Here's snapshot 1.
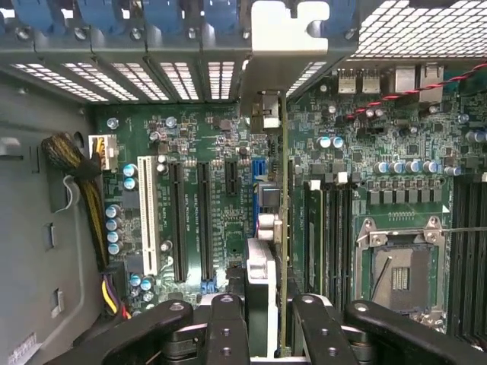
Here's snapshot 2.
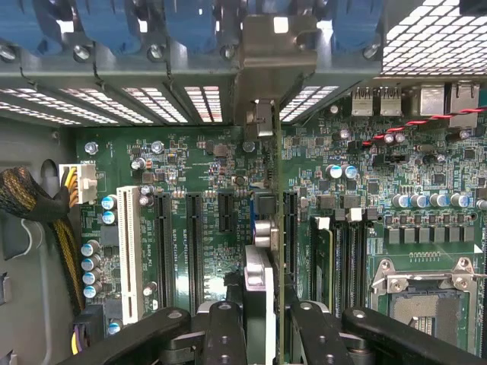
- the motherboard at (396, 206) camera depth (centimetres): 20
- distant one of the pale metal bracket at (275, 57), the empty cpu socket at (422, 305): empty cpu socket
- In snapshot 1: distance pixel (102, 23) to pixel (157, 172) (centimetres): 13
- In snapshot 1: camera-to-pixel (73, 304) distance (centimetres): 19
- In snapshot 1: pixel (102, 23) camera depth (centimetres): 10
